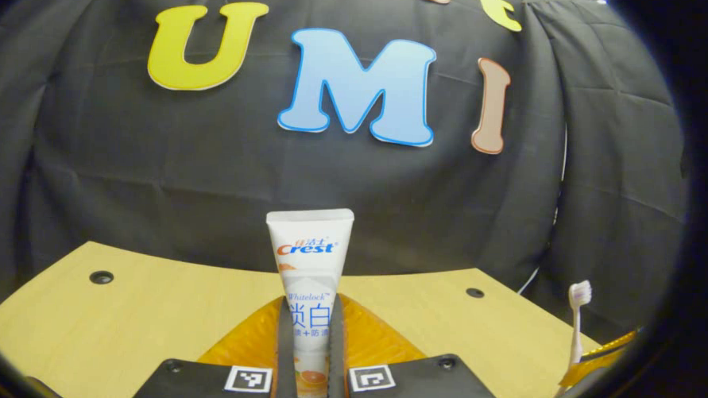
Find the distance between the toothpaste at pixel x=311, y=272 and the camera. I need it in cm. No need to be exact. Answer in a sentence. Answer: I'd say 11 cm.
Estimate how far pixel x=311, y=28 lies from the desk at pixel x=135, y=312 in the physical scene. I need it in cm. No need to be exact. Answer in a sentence. Answer: They're about 78 cm apart.
Need depth of the desk at pixel x=135, y=312 from the camera. I need it in cm. No need to be exact. Tell me briefly. Answer: About 29 cm.
